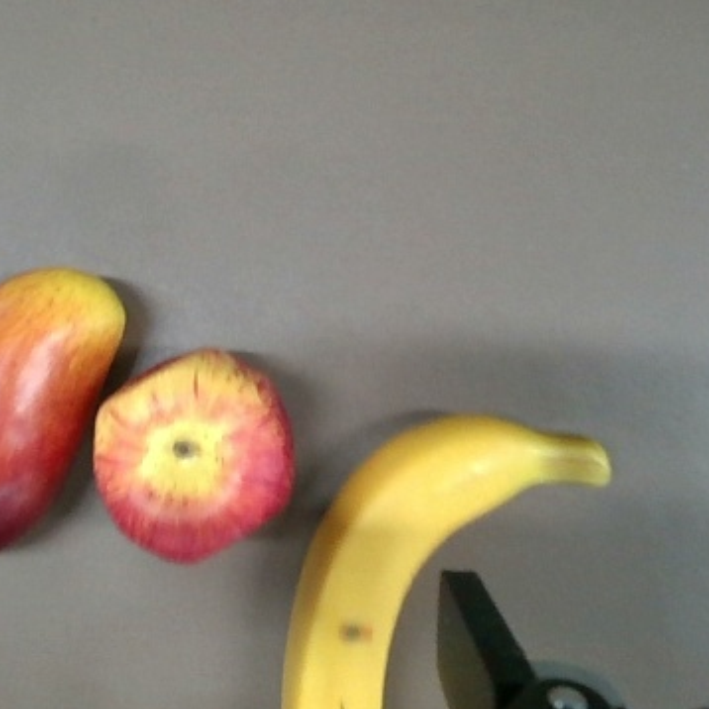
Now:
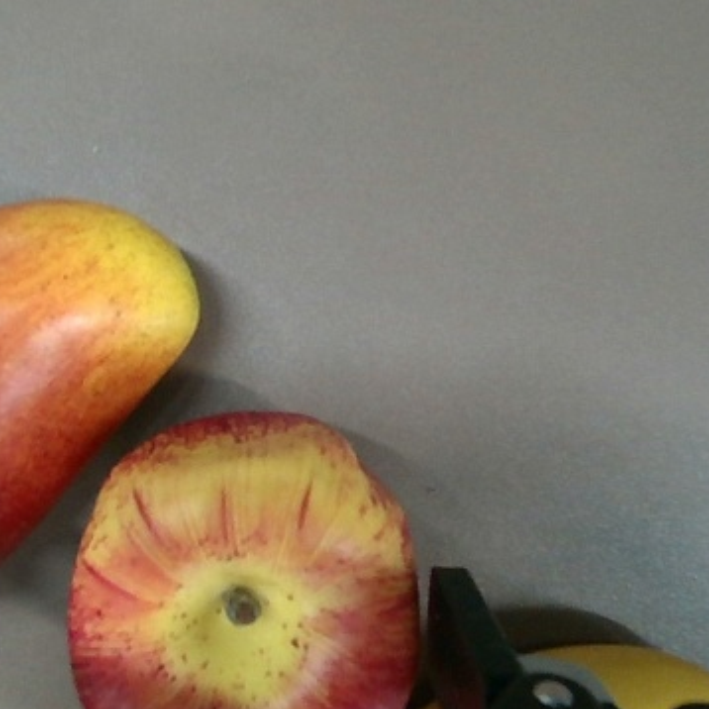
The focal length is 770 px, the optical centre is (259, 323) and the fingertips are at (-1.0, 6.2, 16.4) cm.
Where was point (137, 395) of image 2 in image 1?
[103, 367]
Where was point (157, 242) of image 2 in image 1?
[85, 278]
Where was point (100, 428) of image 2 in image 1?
[88, 392]
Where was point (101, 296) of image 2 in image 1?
[61, 318]
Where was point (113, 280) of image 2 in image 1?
[65, 307]
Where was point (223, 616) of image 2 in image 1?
[175, 457]
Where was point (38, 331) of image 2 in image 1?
[34, 348]
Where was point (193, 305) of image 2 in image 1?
[117, 307]
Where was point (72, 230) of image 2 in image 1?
[34, 287]
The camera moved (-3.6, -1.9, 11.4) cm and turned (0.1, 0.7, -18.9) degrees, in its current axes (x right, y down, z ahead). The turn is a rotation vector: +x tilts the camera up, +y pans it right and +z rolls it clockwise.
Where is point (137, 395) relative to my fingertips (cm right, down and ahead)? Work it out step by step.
Match in image 1: (103, 367)
Lens distortion: small
Corrected for the turn = (103, 367) rotated by (-0.1, -0.7, 18.9) degrees = (87, 314)
Shift in y = 314 - 395 = -81 px
Pixels from centre = 314 - 323 = -9 px
Depth = (focal length * move down - pixels from centre * move ahead) / shift = (770 * (-1.9) - (-9) * 11.4) / (-81) = (-1463 - (-102.6)) / (-81) = -1360.4 / (-81) = 16.8 cm
Right of the camera = (x - centre x) * depth / focal length = (137 - 259) * 16.8 / 770 = -2.7 cm
Down from the camera = (y - centre y) * depth / focal length = (395 - 323) * 16.8 / 770 = 1.6 cm
Offset = (right, down, depth) - fingertips = (-2.7, 1.6, 16.8) - (-1.0, 6.2, 16.4) = (-1.7, -4.6, 0.4) cm
Between the fingers? no
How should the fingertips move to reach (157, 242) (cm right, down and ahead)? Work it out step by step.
Match in image 1: (85, 278)
Lens distortion: small
Corrected for the turn = (85, 278) rotated by (-0.1, -0.7, 18.9) degrees = (99, 224)
Shift in x = 99 - 157 = -58 px
Pixels from centre = 99 - 259 = -160 px
Depth = (focal length * move right - pixels from centre * move ahead) / shift = (770 * (-3.6) - (-160) * 11.4) / (-58) = (-2772 - (-1824)) / (-58) = -948 / (-58) = 16.3 cm
Right of the camera = (x - centre x) * depth / focal length = (157 - 259) * 16.3 / 770 = -2.2 cm
Down from the camera = (y - centre y) * depth / focal length = (242 - 323) * 16.3 / 770 = -1.7 cm
Offset = (right, down, depth) - fingertips = (-2.2, -1.7, 16.3) - (-1.0, 6.2, 16.4) = (-1.2, -7.9, -0.1) cm
Between the fingers? no
